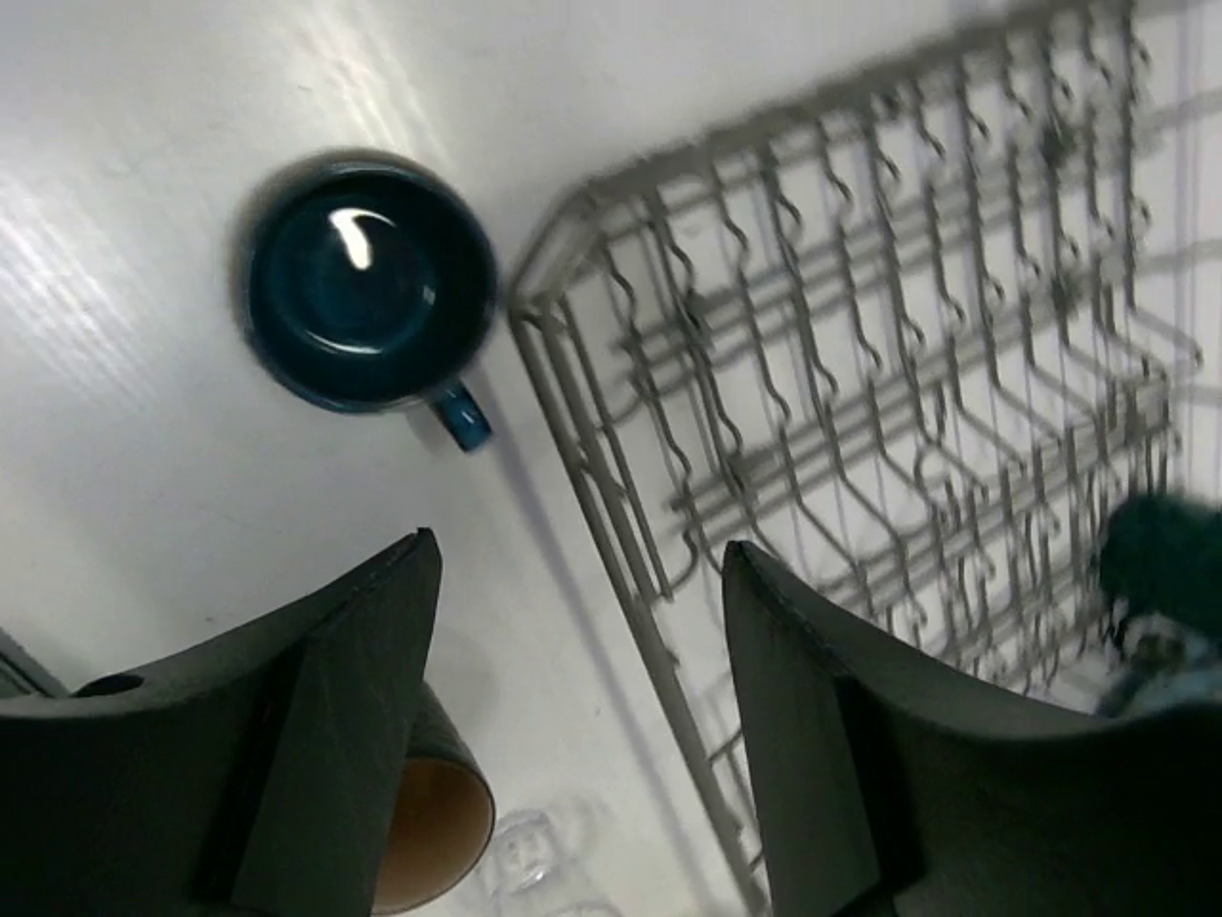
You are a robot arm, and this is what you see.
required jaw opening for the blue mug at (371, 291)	75 mm.
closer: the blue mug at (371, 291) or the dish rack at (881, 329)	The blue mug.
